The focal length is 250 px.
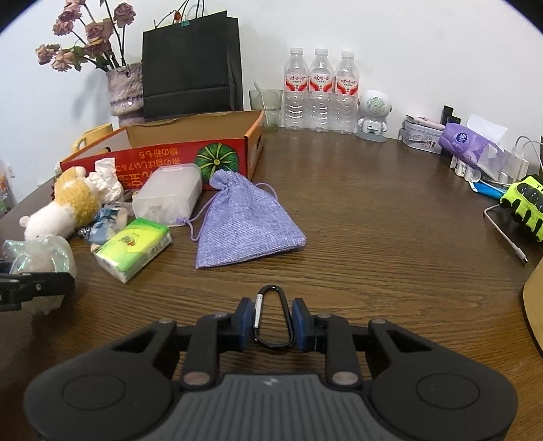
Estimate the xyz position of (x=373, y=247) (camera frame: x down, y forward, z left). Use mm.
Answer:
(2, 228, -96)

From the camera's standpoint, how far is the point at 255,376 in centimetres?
5.7

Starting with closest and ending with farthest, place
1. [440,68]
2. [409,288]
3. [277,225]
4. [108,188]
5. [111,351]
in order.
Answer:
[111,351]
[409,288]
[277,225]
[108,188]
[440,68]

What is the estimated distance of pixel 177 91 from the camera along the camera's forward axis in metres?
0.519

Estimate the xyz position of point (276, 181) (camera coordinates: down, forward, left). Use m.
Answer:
(-0.087, 0.341, -0.005)

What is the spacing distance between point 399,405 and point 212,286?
16.8 cm

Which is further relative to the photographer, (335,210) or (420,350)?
(335,210)

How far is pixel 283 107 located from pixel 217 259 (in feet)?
1.719

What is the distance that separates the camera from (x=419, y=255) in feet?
0.714

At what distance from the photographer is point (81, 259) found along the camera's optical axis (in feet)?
0.711

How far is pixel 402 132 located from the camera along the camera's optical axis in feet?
1.850

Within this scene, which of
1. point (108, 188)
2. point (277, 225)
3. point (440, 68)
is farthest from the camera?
point (440, 68)

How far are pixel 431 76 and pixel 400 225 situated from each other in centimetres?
56.0

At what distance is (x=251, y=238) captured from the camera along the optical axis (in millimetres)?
213

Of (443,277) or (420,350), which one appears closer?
(420,350)

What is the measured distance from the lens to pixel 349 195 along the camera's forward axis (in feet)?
1.026

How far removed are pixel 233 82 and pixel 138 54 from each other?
1.278ft

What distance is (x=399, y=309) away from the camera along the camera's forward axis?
0.559 feet

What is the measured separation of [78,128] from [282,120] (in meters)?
0.832

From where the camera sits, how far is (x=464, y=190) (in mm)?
353

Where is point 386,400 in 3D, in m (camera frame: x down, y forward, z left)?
(0.035, 0.045, -0.026)

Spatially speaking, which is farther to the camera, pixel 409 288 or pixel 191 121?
pixel 191 121

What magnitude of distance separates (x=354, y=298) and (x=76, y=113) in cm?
112.9
